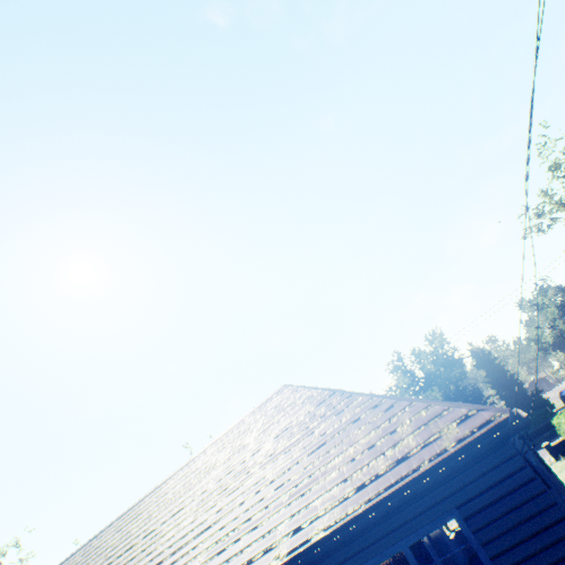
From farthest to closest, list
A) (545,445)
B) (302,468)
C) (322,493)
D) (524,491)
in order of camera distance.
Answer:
(545,445), (302,468), (322,493), (524,491)

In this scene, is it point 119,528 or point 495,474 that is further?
point 119,528

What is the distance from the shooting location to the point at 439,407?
594 cm

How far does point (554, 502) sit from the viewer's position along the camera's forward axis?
4485 millimetres

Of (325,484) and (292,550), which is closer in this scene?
(292,550)

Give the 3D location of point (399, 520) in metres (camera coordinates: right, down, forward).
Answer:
(1.79, 3.64, 5.36)

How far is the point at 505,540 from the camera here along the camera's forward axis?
464cm

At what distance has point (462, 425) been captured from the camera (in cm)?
526

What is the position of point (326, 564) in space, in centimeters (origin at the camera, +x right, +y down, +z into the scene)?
(73, 456, 573)

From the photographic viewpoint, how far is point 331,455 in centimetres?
720

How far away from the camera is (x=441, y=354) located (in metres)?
37.7

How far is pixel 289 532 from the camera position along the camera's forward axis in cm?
630

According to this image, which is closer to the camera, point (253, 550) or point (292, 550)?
point (292, 550)

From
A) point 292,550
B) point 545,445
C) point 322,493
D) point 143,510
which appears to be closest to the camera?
point 292,550

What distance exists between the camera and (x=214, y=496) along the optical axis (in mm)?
9777

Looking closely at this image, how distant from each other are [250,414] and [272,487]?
5.04 meters

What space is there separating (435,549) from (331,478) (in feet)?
32.2

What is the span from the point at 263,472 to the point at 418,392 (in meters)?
41.2

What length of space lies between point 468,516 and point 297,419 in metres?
5.30

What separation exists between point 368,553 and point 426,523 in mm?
1047

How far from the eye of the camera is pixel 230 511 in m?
8.49

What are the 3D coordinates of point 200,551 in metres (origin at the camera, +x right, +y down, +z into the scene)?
(-1.78, 5.99, 8.03)

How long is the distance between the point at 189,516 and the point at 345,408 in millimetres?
5561
